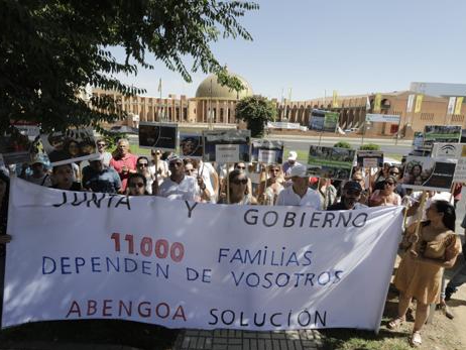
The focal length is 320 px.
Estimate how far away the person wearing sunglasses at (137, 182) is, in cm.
363.9
